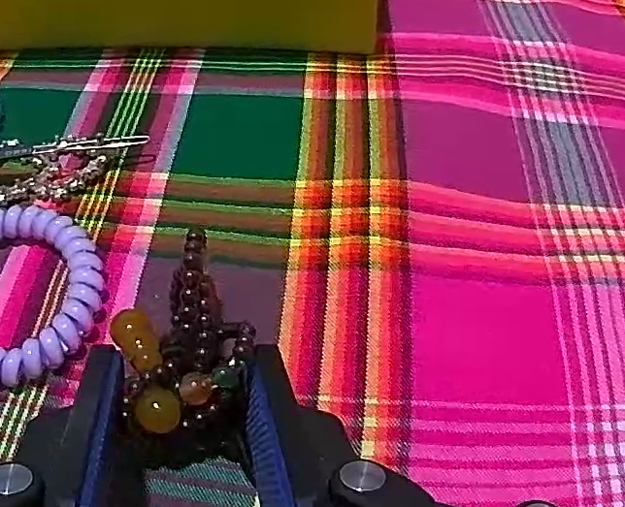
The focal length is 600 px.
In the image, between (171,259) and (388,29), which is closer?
(171,259)

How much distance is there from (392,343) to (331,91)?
9.1 centimetres

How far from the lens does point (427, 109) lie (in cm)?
18.6

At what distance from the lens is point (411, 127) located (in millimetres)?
181

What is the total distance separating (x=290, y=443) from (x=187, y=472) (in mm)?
38

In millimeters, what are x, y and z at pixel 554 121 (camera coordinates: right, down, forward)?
(83, -42, 186)

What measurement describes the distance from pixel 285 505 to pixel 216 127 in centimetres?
12.7

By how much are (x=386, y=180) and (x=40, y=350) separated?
0.102 meters

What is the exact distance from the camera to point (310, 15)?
0.190 metres

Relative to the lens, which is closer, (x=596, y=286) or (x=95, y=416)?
(x=95, y=416)

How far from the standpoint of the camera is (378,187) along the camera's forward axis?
0.166 meters

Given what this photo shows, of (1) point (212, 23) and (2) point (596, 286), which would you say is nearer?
(2) point (596, 286)

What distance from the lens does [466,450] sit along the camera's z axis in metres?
0.123

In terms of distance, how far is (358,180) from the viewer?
0.168m

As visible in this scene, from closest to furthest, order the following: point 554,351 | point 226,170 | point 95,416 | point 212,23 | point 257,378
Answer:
point 95,416 → point 257,378 → point 554,351 → point 226,170 → point 212,23

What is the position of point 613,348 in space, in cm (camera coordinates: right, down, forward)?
(7.8, 2.5, 13.8)

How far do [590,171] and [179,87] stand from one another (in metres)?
0.138

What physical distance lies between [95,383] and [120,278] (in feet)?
0.169

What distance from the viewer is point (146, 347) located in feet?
0.384

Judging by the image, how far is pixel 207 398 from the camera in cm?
11.4

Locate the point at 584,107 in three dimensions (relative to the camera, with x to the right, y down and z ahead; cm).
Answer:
(9.8, -4.8, 19.1)

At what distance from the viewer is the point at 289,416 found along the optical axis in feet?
0.323

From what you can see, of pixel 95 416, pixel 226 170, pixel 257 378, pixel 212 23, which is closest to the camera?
pixel 95 416
